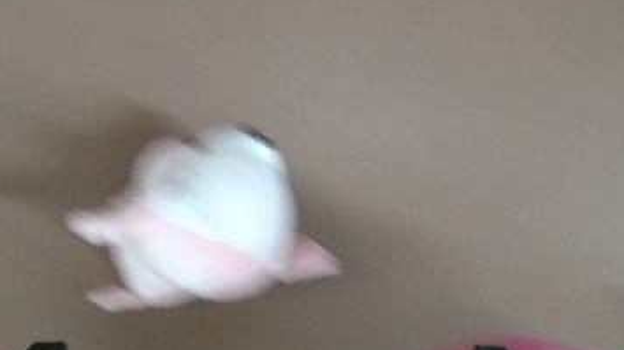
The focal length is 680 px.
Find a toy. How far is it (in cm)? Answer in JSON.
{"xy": [199, 226], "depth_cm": 40.6}
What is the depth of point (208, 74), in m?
0.561
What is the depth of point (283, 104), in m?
0.589
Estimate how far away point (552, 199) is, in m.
0.714
